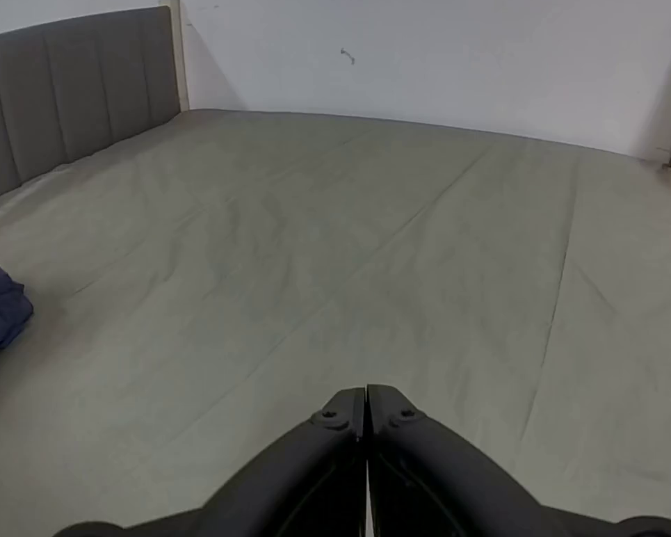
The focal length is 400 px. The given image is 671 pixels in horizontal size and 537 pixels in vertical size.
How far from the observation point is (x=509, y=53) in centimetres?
81.1

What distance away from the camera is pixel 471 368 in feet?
1.076

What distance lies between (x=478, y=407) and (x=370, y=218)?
0.320 metres

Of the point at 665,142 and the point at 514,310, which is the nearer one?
the point at 514,310

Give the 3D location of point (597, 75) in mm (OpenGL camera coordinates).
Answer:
(647, 466, -751)

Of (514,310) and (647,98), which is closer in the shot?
(514,310)

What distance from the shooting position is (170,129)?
0.997m

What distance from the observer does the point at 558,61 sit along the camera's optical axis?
2.535 ft

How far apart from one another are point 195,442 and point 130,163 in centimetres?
71.0

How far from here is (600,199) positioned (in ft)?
1.926

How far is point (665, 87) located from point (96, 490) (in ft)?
4.129

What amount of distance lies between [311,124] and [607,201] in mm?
717

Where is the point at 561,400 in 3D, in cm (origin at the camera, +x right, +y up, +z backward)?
(18.6, -11.7, -28.8)

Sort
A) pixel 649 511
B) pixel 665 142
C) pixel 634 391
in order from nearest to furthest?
pixel 649 511
pixel 634 391
pixel 665 142

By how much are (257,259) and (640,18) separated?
1.015 metres

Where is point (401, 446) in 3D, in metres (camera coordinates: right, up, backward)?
(0.013, -0.039, -0.080)

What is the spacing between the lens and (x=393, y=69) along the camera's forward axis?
945 millimetres

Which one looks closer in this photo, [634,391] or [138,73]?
[634,391]

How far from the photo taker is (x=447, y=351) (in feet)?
1.135

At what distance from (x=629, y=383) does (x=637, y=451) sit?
74 millimetres

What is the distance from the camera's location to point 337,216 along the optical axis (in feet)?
1.820

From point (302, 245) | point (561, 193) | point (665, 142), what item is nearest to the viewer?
point (302, 245)

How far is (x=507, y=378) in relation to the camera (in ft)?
1.037
